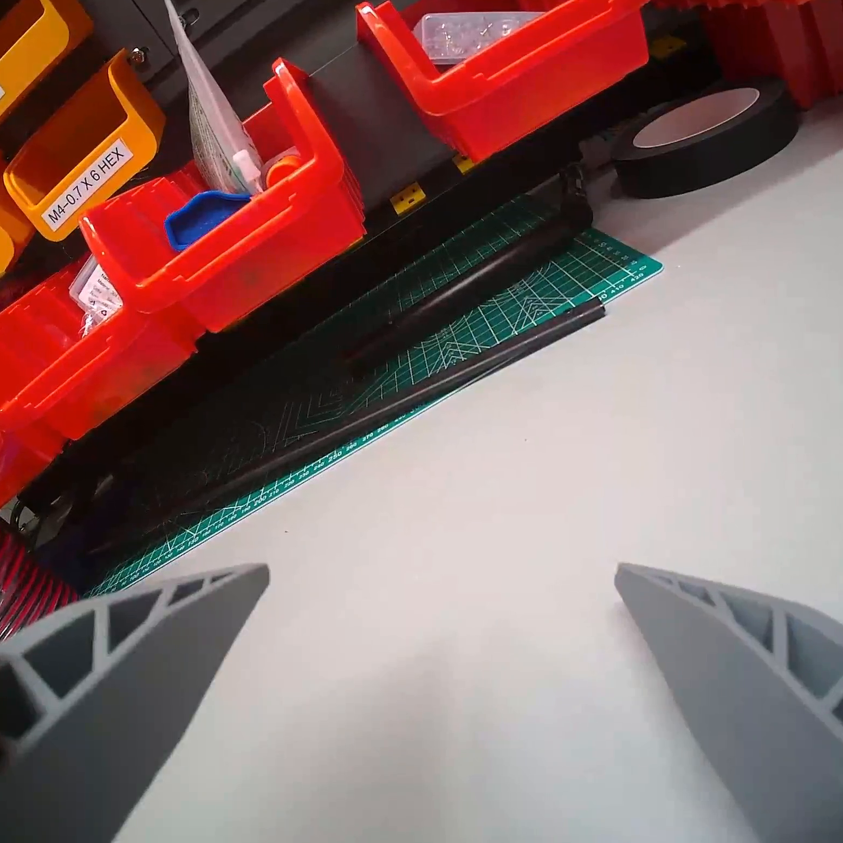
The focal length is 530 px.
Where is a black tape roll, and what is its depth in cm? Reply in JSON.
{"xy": [707, 140], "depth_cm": 25.7}
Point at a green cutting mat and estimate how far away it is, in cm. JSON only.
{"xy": [422, 341], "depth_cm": 31.6}
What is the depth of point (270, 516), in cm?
26.1
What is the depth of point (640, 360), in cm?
19.5
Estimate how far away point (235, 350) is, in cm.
49.0
